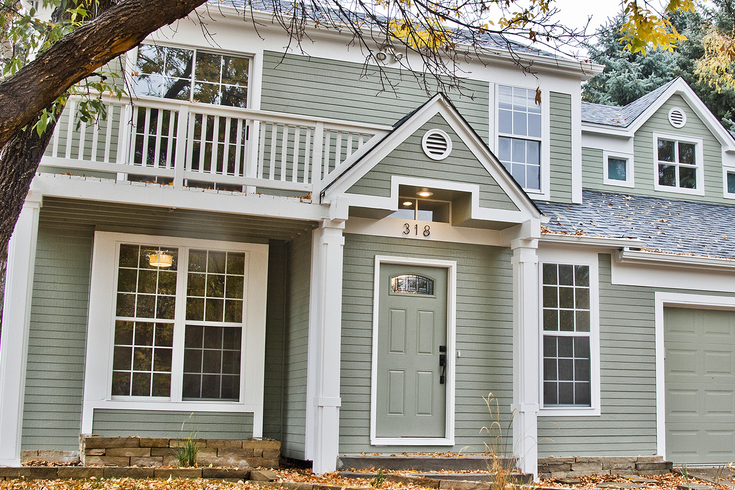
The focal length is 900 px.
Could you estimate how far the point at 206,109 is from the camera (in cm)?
1012

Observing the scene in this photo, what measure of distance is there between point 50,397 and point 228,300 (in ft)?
7.32

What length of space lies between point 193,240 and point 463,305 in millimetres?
3370

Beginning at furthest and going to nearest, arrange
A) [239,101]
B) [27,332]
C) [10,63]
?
[239,101]
[27,332]
[10,63]

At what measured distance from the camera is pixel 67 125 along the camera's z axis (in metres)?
10.2

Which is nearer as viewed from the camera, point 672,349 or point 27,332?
point 27,332

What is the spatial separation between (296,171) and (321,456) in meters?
3.25

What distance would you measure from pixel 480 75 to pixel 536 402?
16.1 ft

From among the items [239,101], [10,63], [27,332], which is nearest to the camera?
[10,63]

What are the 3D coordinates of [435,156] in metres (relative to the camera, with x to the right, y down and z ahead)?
(0.81, -1.05, 10.62)

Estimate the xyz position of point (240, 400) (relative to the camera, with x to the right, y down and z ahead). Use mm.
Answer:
(-1504, 1857, 11008)

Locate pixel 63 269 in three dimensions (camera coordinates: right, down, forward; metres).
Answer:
(-3.50, 0.28, 10.82)

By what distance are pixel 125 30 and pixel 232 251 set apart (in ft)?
21.9

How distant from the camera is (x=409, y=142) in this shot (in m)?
10.5

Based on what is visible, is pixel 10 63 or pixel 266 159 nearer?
pixel 10 63

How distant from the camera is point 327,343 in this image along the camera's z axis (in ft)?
33.2

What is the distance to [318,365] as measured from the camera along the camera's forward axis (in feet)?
33.6

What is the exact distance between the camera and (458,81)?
1236 centimetres

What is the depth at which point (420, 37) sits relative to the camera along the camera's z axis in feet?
25.9

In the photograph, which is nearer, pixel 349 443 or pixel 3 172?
pixel 3 172

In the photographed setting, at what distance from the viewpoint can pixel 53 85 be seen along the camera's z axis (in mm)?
4570

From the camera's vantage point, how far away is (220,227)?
10.8 metres

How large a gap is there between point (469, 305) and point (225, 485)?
13.3 ft
